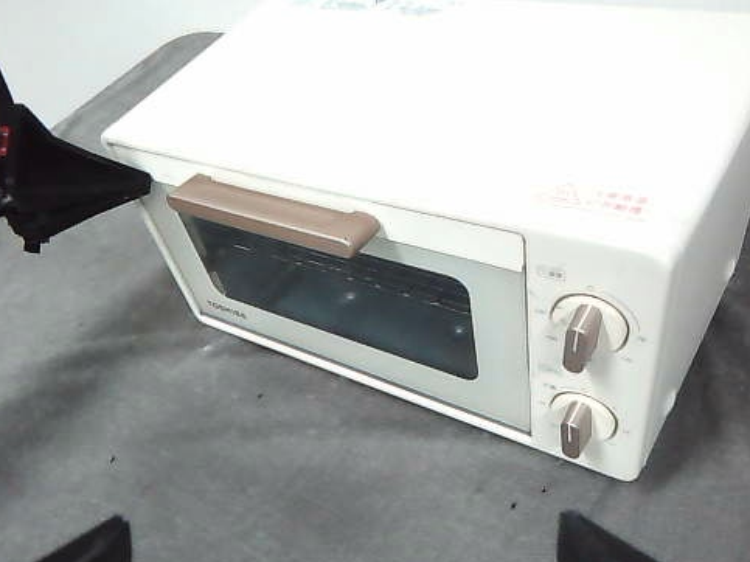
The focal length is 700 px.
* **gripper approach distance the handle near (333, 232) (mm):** 260
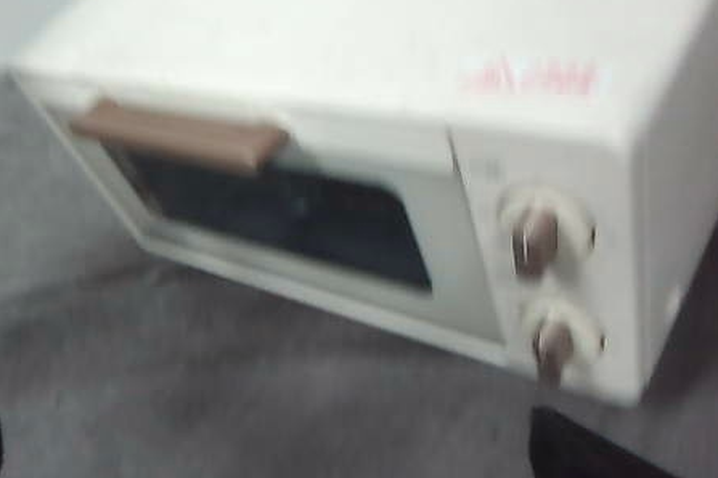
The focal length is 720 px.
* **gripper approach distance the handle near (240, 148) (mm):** 214
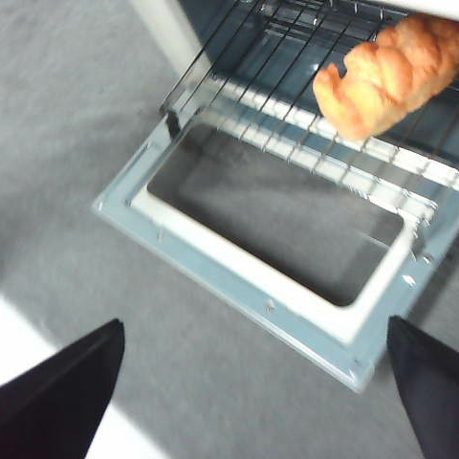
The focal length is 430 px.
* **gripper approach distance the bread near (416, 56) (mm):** 195
